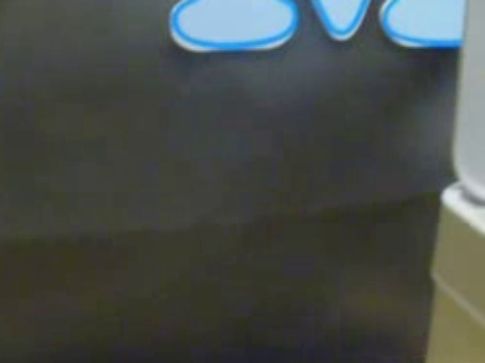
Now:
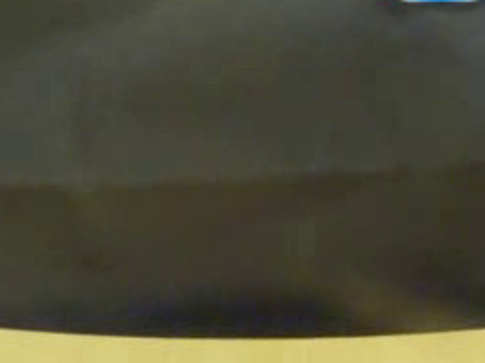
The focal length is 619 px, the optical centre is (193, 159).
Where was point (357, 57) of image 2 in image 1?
[145, 108]
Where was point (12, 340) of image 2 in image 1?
out of view
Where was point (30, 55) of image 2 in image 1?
out of view
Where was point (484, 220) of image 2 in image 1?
[293, 272]
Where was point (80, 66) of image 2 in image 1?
out of view
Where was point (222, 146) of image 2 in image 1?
[8, 202]
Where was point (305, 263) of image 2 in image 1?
[104, 320]
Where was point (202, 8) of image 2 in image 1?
out of view
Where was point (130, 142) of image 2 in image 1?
out of view
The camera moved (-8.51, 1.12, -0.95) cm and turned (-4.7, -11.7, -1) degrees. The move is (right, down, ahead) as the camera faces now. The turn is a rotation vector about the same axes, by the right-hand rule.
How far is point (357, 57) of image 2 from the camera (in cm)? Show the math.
Same point in image 1: (145, 108)
Lens distortion: too large to triangulate
Estimated depth ≈ 58.4 cm
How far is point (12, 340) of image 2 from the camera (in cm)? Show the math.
Same point in image 1: out of view, so can't triangulate
Estimated depth ≈ 63.4 cm
